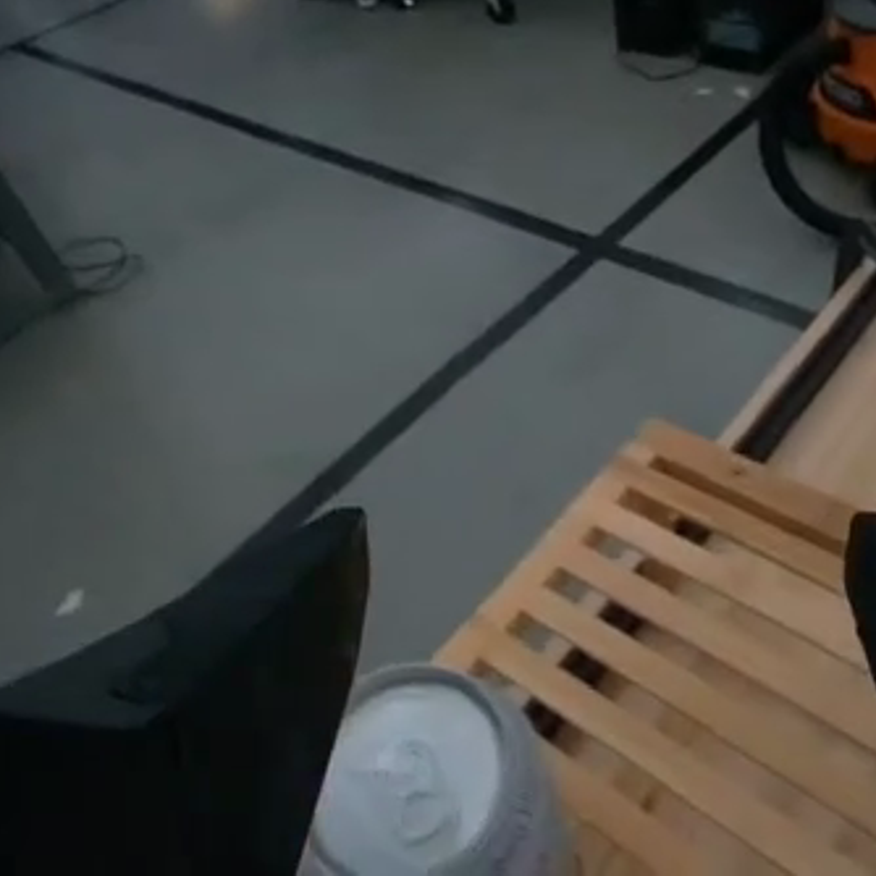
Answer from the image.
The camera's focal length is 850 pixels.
1. If I want the fingers aimed exactly at the silver-topped can seen at <428, 772>, how do I shift them without going forward in cm?
Correction is 3.9 cm to the left and 9.4 cm down.
2. Along the approach direction, how far is the silver-topped can seen at <428, 772> past the fingertips in cm?
6.3 cm ahead.
